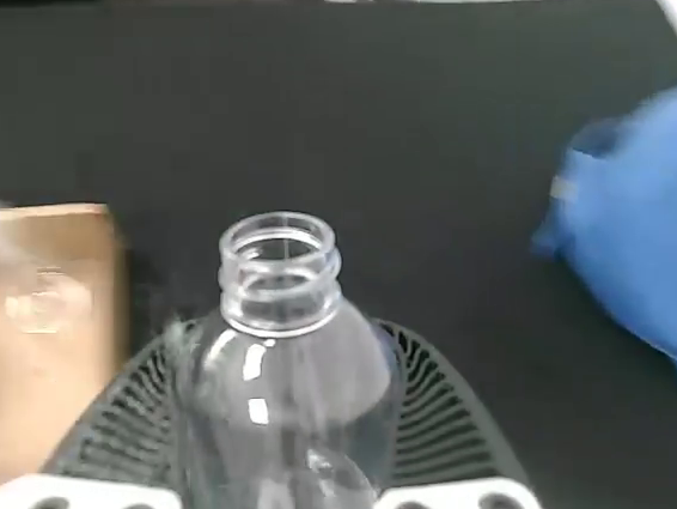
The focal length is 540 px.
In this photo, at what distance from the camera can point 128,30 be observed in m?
0.421

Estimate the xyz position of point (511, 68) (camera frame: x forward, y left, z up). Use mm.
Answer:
(435, -137, 148)

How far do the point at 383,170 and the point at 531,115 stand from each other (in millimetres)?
127

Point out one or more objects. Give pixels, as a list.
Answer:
- clear plastic bottle (282, 308)

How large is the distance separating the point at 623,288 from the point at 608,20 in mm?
259

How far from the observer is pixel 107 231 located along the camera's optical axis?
315mm

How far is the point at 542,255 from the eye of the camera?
0.365 meters

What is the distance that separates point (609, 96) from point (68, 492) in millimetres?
462

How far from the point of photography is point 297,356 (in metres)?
0.102

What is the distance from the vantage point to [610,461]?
1.030ft

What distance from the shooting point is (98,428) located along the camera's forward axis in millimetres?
92

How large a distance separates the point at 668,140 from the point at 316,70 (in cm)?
24.2

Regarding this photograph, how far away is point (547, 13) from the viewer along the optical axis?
464 mm

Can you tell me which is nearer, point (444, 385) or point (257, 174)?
point (444, 385)

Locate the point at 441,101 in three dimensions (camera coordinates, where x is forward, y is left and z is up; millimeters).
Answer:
(416, -79, 117)

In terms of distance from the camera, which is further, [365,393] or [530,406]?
[530,406]

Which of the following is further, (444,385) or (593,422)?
(593,422)

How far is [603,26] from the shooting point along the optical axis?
1.521 feet
